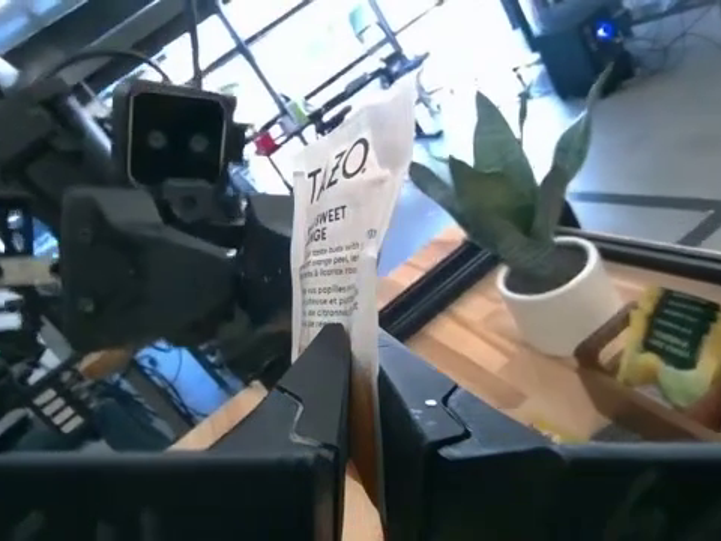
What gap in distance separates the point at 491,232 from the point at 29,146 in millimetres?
345

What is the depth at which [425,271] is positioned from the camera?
71.7 cm

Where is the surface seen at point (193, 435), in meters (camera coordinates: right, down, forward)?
(-0.260, 0.255, 0.738)

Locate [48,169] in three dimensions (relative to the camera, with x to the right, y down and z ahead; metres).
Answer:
(-0.156, -0.051, 0.230)

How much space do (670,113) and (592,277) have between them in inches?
103.22

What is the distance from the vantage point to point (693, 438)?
1.041 feet

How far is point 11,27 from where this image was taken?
11.305ft

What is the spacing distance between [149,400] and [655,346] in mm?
1623

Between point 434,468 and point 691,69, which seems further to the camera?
point 691,69

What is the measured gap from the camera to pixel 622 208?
2138 millimetres

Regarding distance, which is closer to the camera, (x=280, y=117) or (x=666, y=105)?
(x=666, y=105)

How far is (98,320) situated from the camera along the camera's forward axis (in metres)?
0.162

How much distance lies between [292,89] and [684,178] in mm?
3153

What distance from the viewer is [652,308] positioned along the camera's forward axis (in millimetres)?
383

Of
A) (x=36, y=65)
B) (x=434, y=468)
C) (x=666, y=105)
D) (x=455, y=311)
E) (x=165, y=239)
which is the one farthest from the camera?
(x=36, y=65)

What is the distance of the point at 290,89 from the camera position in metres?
4.267

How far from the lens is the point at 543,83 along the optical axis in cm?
374.0

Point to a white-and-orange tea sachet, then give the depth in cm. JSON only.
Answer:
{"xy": [344, 239], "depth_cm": 10.0}
